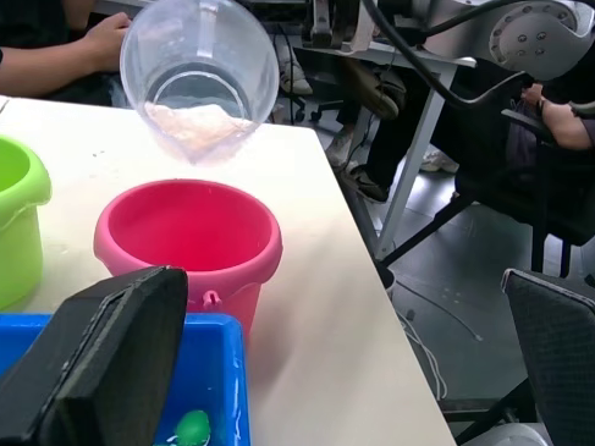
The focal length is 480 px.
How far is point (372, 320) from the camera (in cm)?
38.9
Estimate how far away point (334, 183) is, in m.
0.57
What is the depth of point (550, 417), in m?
0.08
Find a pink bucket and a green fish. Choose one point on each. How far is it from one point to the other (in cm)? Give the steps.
Pink bucket: at (207, 229), depth ≈ 32.7 cm
Green fish: at (193, 430), depth ≈ 24.1 cm
Offset across the image ≈ 10.7 cm
Depth offset = 32.7 - 24.1 = 8.6 cm
Total distance = √(offset across the image² + depth offset²) = √(10.7² + 8.6²) = 13.7 cm
